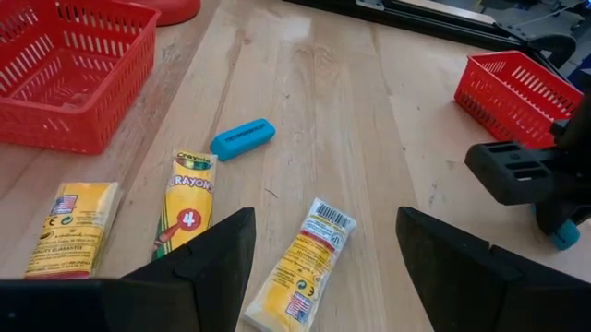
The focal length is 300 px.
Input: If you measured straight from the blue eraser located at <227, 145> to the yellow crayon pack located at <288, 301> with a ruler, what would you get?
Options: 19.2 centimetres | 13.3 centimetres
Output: 13.3 centimetres
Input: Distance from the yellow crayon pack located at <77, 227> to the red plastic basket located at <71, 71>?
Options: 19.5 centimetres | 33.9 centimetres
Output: 19.5 centimetres
